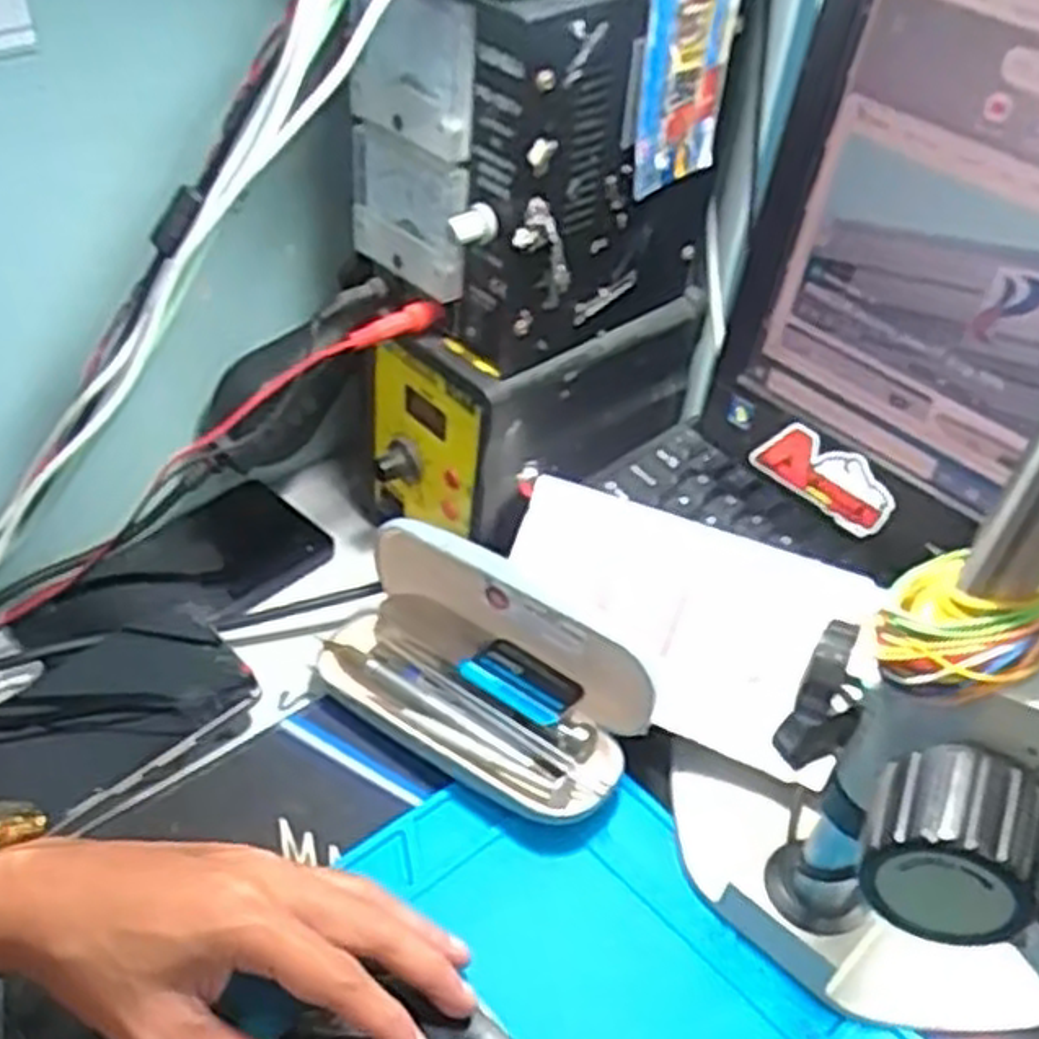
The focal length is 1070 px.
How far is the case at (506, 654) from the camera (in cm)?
50.7
